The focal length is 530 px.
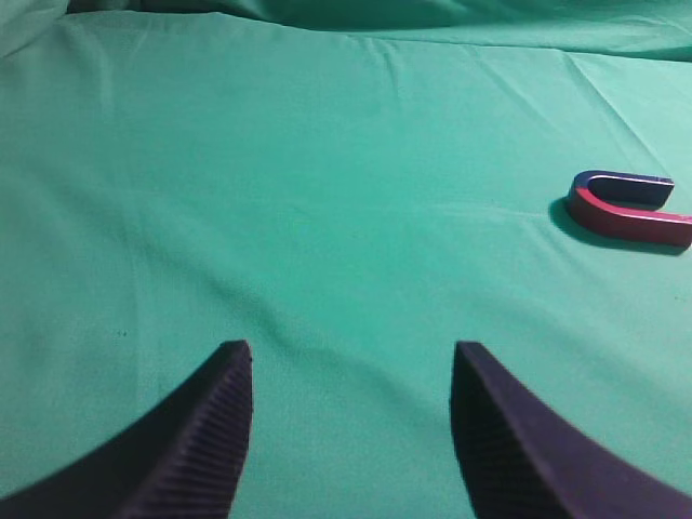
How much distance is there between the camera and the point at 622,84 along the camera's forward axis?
535 millimetres

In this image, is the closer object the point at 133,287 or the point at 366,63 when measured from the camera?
the point at 133,287

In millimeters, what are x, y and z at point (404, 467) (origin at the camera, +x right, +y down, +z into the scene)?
(24, 94, 222)

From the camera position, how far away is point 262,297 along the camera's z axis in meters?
0.282

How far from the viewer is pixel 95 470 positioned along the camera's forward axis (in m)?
0.071

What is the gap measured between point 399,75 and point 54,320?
371mm

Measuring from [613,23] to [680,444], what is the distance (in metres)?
0.524

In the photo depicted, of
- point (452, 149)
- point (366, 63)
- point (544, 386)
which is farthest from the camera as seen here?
point (366, 63)

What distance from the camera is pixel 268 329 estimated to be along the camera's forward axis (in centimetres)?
26.7

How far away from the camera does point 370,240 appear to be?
32.6 cm

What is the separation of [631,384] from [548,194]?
0.515 feet

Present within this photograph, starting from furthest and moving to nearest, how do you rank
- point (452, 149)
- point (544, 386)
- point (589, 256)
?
point (452, 149) → point (589, 256) → point (544, 386)

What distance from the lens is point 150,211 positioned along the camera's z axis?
32.4cm

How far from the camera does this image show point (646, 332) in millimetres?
293

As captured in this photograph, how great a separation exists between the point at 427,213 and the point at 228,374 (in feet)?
0.869

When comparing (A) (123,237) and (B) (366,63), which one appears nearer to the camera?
(A) (123,237)

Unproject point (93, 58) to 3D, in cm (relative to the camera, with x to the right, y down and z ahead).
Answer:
(-22.1, -16.0, 46.9)

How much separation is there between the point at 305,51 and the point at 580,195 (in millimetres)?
305

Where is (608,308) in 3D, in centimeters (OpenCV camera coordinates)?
(14.8, 3.8, 30.3)

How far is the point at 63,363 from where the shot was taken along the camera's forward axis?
0.239 meters

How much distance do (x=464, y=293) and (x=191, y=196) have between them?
0.180m

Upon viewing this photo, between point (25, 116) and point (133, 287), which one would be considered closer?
point (133, 287)

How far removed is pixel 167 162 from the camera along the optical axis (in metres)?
0.364
